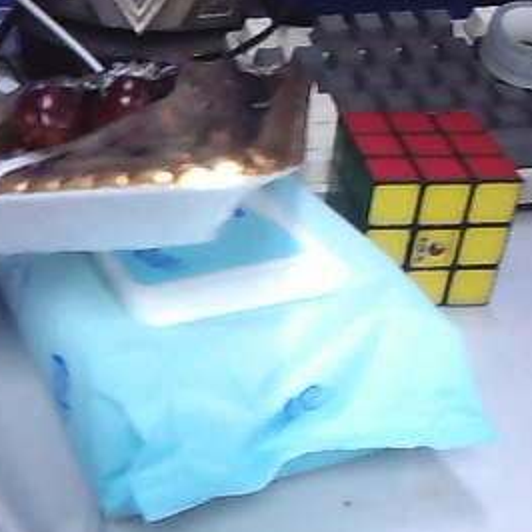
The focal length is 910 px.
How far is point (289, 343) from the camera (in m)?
0.265
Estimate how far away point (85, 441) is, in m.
0.251
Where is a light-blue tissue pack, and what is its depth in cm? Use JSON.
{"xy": [197, 413], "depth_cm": 24.5}
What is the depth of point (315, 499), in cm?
27.3
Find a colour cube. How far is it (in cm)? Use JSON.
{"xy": [427, 183], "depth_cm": 31.7}
